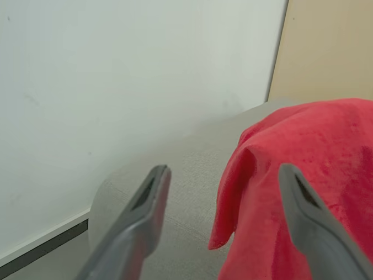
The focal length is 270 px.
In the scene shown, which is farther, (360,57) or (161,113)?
(360,57)

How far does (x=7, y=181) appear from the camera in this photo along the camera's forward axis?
63.9 centimetres

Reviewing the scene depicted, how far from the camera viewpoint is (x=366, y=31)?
1.117 metres

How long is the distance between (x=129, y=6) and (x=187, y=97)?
40.7 cm

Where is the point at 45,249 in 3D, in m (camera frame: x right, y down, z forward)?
(-0.383, 0.298, 0.758)

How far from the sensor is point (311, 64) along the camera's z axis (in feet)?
4.203

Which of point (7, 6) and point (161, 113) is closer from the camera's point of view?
point (7, 6)

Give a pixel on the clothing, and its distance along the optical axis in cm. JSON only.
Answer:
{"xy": [361, 188], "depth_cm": 16.0}

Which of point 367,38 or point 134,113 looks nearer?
point 134,113

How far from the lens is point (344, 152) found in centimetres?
16.3

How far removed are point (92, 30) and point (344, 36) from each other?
3.562 ft

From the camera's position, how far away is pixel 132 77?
0.830m

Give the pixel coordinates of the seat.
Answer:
[174, 222]

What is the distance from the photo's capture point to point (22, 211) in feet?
2.257

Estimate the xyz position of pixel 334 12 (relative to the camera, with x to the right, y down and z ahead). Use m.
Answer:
(0.671, -0.581, 1.162)

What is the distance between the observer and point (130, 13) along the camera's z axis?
756mm

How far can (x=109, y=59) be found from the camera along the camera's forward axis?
75.1 centimetres

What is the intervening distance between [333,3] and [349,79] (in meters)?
0.353

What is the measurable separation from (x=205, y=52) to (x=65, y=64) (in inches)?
22.04
